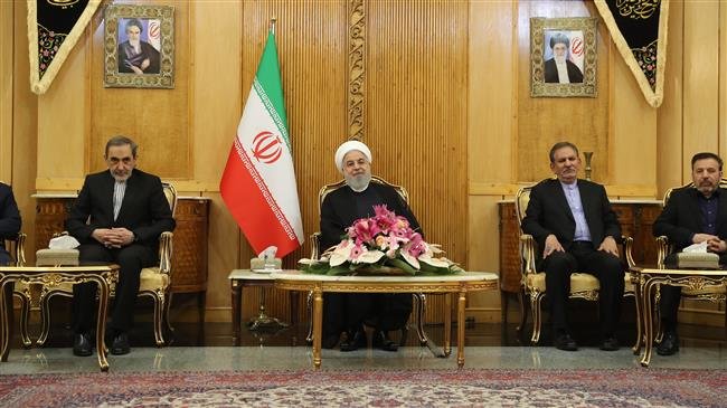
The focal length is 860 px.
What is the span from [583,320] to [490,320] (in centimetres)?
73

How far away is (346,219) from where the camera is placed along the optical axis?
588 centimetres

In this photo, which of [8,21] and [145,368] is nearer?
[145,368]

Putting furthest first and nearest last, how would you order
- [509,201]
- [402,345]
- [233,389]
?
[509,201] → [402,345] → [233,389]

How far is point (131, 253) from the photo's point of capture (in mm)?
5324

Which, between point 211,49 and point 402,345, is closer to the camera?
point 402,345

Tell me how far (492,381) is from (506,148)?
3.02m

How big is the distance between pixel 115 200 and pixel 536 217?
2.87m

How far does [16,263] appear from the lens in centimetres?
565

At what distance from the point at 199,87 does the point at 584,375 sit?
3.80 metres

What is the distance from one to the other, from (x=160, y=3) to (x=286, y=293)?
2.48 metres

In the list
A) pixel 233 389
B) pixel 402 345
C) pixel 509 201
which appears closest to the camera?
pixel 233 389

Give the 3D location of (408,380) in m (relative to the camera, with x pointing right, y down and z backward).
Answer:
(0.22, 0.88, -4.27)

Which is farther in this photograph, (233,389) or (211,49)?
(211,49)

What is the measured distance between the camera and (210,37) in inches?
266

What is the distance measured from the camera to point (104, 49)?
6.68 m

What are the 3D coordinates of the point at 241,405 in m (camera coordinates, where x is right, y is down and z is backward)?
(-0.52, 0.85, -3.62)

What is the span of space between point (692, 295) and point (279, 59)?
3.50m

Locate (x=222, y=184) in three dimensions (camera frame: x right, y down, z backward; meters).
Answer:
(-1.06, -0.14, -6.47)

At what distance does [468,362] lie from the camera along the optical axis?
486cm

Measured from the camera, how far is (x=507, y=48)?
6906 millimetres

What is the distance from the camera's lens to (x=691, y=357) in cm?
513

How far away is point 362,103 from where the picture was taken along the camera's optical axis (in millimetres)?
6781
